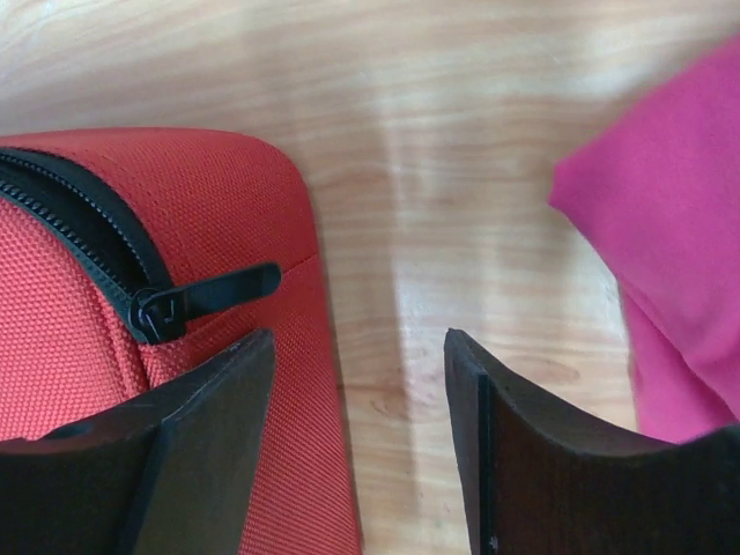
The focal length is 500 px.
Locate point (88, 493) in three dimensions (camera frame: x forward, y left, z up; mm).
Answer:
(55, 31, -24)

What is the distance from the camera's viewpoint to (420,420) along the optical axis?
0.20 meters

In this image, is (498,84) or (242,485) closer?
(242,485)

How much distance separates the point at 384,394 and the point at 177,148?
0.12m

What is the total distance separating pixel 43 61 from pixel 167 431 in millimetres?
207

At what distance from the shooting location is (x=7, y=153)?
0.11 metres

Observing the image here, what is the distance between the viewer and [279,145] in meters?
0.18

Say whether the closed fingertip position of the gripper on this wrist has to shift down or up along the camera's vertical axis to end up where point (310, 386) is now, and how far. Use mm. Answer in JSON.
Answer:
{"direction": "down", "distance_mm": 20}

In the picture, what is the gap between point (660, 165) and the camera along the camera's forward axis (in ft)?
0.41

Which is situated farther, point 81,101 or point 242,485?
point 81,101

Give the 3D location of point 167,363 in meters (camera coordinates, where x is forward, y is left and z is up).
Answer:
(0.117, 0.047, -0.020)

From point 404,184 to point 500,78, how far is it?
0.05 metres

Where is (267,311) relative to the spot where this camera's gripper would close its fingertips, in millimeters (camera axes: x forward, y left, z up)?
(2, 27, 8)

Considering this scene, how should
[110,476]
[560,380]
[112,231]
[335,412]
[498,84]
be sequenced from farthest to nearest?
[335,412], [560,380], [498,84], [112,231], [110,476]

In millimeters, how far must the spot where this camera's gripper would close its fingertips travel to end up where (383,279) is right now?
45

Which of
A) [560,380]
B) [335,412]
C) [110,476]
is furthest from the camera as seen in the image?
[335,412]

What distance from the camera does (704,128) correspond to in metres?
0.12

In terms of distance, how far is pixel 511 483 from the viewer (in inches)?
2.90

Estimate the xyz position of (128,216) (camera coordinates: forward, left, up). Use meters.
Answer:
(0.113, 0.055, 0.014)

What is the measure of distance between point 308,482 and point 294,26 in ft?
0.53

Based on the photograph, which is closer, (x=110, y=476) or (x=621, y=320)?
(x=110, y=476)

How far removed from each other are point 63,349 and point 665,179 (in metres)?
0.15

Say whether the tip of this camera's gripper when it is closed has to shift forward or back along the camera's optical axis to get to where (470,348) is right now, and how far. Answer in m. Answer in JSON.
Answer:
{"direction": "back", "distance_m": 0.028}

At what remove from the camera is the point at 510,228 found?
0.547 ft

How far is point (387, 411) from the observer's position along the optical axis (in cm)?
20.8

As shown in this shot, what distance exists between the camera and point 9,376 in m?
0.13

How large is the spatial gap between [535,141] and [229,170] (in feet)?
0.31
